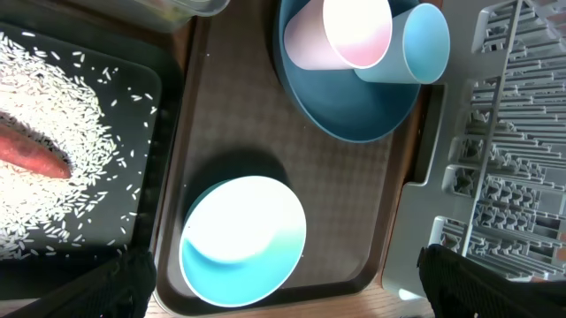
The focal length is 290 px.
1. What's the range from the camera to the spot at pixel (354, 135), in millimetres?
Its depth is about 313 millimetres.
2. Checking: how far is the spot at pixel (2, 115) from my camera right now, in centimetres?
19 centimetres from the camera.
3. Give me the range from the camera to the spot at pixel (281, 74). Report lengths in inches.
I'd say 11 inches.
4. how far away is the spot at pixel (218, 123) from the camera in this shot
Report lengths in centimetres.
Somewhere near 27 centimetres.
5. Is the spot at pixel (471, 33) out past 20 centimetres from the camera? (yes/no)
Yes
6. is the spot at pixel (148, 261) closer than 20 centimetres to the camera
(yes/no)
Yes
